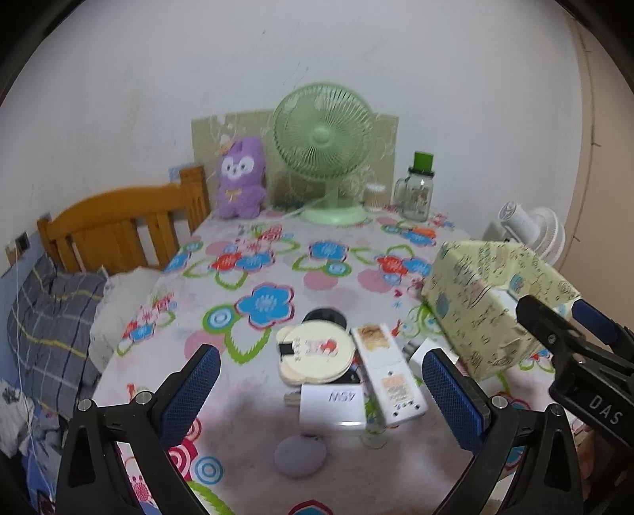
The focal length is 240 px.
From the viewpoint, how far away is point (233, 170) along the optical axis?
1.805ft

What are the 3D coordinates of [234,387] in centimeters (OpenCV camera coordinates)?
(-8.8, 11.5, 22.4)

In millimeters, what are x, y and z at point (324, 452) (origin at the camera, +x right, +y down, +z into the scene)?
(4, 149, 168)

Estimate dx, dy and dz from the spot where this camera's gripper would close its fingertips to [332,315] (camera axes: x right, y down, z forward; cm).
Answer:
(1.7, 1.5, 17.7)

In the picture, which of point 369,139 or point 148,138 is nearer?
point 369,139

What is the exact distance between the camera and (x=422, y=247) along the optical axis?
0.487 m

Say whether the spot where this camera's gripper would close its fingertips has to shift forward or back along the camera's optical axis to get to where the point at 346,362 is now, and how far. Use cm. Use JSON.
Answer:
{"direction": "forward", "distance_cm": 9.3}

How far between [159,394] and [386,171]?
2.448 feet

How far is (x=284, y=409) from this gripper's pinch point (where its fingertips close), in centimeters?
12.4

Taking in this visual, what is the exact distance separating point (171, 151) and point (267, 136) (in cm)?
30.2

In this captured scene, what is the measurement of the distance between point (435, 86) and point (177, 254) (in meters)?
0.839

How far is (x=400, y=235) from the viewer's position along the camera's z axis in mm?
530

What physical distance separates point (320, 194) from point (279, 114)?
1.016 ft

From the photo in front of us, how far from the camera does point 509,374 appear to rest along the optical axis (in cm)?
21.8

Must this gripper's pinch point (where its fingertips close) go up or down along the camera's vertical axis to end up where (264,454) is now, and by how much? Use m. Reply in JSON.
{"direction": "down", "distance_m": 0.119}

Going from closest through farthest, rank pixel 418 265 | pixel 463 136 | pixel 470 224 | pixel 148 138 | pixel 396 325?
pixel 396 325 → pixel 418 265 → pixel 148 138 → pixel 463 136 → pixel 470 224

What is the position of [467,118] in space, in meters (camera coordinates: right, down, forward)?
(0.481, -0.515, 0.560)

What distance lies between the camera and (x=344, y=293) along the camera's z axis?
0.355 m

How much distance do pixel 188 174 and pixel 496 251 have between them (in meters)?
0.737

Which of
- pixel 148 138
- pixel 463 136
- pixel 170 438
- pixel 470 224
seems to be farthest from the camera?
pixel 470 224

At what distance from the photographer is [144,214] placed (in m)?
0.618

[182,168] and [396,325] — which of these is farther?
[182,168]

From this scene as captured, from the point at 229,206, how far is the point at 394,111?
0.536 m

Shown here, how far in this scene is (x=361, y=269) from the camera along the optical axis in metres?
0.408

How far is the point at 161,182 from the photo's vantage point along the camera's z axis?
60.6 centimetres

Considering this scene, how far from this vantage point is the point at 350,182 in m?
0.681

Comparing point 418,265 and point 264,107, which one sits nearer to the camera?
point 418,265
